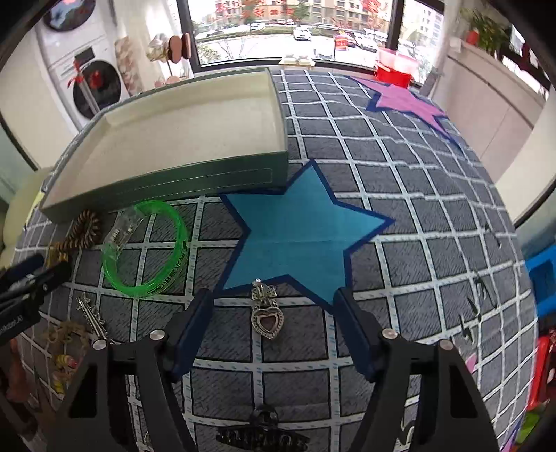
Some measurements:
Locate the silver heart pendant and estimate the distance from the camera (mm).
x=267, y=316, 117 millimeters

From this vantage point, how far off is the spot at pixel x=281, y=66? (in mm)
Looking through the camera, the spot at pixel x=281, y=66 is about 1307 millimeters away.

